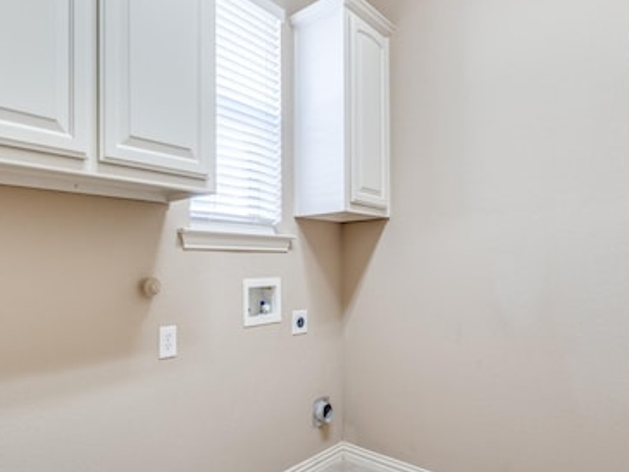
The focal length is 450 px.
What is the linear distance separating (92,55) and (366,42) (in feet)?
5.12

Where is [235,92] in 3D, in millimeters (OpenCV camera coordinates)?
(-385, -663, 2103)

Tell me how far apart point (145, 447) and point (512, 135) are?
2056mm

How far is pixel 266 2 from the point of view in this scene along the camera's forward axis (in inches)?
89.2

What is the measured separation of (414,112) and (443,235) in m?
0.66

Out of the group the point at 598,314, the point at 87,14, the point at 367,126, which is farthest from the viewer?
the point at 367,126

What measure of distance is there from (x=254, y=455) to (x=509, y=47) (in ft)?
7.27

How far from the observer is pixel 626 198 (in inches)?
77.0

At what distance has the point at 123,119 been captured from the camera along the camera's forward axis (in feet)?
4.09

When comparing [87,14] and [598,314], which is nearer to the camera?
[87,14]

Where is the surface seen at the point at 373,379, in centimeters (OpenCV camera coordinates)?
(31, 81, 255)

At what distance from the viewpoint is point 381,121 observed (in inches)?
98.0

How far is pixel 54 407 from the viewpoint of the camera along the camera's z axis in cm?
133

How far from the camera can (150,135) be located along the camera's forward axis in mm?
1313

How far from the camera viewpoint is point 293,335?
2.32 meters

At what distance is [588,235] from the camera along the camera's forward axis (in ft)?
6.61

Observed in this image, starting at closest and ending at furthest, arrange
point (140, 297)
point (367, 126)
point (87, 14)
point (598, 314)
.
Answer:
point (87, 14)
point (140, 297)
point (598, 314)
point (367, 126)

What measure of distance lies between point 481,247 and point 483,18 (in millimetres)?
1082

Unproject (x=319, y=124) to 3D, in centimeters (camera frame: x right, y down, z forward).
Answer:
(0, -55, 232)

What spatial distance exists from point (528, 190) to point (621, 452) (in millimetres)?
1110

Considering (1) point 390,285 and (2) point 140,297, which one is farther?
(1) point 390,285

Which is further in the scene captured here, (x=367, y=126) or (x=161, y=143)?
(x=367, y=126)

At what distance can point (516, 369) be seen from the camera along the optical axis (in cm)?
215
